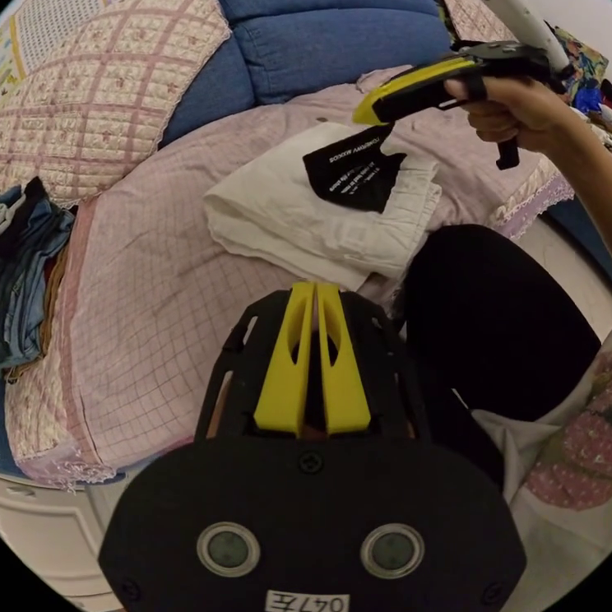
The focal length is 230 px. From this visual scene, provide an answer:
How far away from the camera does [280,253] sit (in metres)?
0.375

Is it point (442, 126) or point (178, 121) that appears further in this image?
point (178, 121)

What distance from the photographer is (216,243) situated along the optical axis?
42.5cm

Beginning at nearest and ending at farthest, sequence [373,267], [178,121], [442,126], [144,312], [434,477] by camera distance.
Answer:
[434,477]
[373,267]
[144,312]
[442,126]
[178,121]

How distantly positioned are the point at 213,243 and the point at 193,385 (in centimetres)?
26.7

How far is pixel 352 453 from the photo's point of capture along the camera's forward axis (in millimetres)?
51

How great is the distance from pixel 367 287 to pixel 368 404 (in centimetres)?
29.5

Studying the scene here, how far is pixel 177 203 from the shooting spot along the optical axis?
0.536 metres

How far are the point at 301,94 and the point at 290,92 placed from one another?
5.7 centimetres

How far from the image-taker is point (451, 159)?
440mm

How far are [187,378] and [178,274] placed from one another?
0.206 m

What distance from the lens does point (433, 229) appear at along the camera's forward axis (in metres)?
0.375

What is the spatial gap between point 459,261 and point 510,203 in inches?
13.90

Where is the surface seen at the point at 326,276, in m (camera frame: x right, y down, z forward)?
(0.032, -0.044, 0.347)

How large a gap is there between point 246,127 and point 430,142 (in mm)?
655

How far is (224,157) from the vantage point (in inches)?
23.80

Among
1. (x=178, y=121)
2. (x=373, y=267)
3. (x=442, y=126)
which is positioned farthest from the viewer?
(x=178, y=121)

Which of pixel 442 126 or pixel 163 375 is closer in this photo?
pixel 163 375

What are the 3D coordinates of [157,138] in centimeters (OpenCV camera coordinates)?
(-62.8, -67.2, 68.1)

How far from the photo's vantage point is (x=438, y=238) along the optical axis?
362 mm

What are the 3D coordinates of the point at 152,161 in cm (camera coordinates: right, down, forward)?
(-63.2, -56.5, 69.9)

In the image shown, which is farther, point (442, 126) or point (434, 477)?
point (442, 126)

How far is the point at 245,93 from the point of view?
2.460 feet
